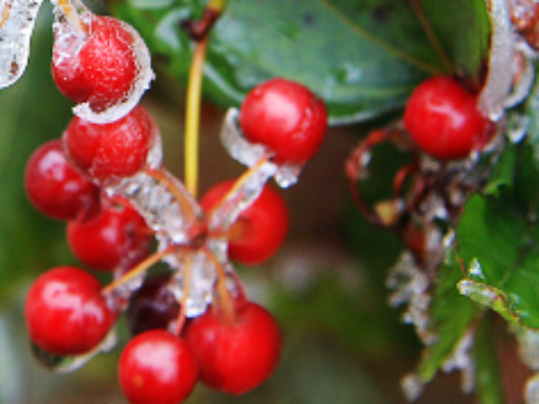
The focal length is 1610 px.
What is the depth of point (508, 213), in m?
0.126
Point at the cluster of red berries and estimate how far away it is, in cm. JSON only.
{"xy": [145, 270], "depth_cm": 12.6}
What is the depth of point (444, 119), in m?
0.125
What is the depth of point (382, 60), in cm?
13.8
